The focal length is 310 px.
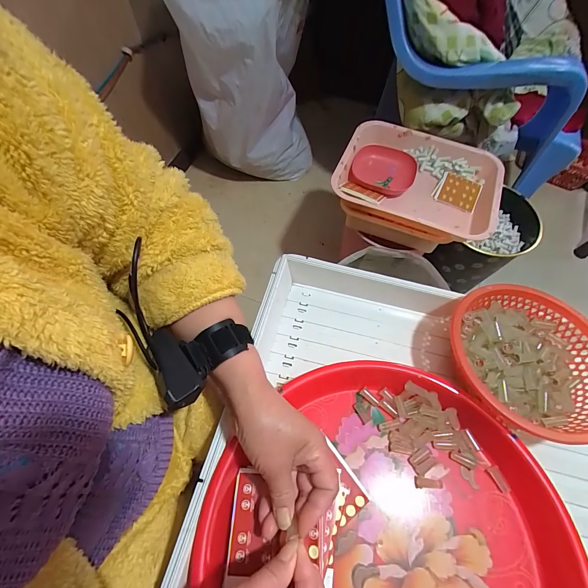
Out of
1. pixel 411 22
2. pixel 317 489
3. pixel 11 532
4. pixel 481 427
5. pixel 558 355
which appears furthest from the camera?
pixel 411 22

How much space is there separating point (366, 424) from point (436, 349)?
0.144 m

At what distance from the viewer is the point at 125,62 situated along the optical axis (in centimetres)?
82.8

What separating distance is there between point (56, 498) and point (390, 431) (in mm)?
298

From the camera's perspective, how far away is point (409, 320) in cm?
43.8

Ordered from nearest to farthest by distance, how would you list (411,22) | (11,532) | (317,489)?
(11,532) → (317,489) → (411,22)

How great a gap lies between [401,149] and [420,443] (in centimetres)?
64.7

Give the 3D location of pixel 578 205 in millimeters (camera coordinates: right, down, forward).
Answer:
(1071, -332, 1174)

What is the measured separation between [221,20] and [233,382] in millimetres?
795

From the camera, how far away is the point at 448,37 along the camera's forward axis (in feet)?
2.005

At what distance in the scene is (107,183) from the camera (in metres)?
0.213

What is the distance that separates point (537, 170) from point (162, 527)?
101.5cm

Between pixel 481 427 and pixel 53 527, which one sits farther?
pixel 481 427

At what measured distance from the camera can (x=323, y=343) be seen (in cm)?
41.3

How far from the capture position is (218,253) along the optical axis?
12.37 inches

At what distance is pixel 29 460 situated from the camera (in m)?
0.169

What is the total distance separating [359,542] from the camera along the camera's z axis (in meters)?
0.297

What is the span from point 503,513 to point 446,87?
2.539ft

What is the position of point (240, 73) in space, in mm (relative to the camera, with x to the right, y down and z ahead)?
(-131, -541, 766)

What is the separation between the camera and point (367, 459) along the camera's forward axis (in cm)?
33.5

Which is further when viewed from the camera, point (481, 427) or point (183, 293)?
point (481, 427)

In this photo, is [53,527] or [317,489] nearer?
[53,527]

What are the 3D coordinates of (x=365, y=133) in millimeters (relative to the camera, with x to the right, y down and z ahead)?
(167, -374, 725)
